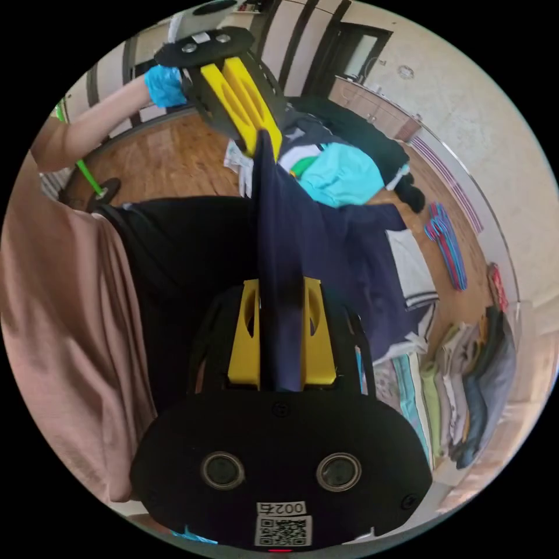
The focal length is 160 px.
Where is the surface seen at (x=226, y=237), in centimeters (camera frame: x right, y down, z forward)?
(-7.8, -6.9, 23.3)

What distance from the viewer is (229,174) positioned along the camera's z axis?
1.179 m

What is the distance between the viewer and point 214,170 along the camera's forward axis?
1.168 meters

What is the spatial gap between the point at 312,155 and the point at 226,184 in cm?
99.7

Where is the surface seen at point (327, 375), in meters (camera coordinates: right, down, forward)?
(0.021, 0.038, 0.061)

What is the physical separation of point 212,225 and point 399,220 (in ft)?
1.951

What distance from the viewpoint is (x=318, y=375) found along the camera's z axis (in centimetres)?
6.1

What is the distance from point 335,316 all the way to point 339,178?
498 mm

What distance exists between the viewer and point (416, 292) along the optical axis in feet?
1.321

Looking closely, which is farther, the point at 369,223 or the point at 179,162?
the point at 179,162

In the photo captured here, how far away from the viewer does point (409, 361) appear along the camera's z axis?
0.360 metres

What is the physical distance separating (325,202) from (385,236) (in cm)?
21.5

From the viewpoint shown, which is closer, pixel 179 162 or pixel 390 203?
pixel 390 203

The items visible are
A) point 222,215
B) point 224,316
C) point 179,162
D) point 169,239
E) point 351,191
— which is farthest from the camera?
point 179,162

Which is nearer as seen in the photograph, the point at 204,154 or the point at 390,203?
the point at 390,203

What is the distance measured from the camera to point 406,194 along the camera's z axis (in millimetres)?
527

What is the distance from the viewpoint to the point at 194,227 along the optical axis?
0.220m

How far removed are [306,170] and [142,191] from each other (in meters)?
1.504

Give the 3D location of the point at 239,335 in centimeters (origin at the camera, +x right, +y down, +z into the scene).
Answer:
(-1.9, 2.5, 7.6)

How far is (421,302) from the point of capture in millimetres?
400

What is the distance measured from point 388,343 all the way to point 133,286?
515 mm

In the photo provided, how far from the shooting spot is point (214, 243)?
22.3 cm

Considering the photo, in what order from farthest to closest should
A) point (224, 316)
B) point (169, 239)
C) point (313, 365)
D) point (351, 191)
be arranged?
point (351, 191) → point (169, 239) → point (224, 316) → point (313, 365)
